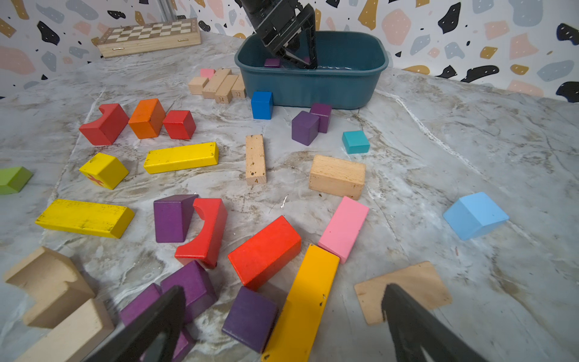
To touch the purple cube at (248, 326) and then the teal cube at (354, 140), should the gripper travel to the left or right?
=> Right.
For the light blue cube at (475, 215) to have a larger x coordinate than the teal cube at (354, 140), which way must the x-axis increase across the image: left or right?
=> Right.
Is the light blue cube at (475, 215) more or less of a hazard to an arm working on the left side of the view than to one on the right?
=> Less.
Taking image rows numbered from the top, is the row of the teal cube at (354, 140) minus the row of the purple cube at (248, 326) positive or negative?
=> Negative.
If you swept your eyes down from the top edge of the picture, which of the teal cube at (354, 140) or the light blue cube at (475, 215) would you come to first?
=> The teal cube.
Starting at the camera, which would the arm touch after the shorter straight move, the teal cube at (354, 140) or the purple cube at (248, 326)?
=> The purple cube.
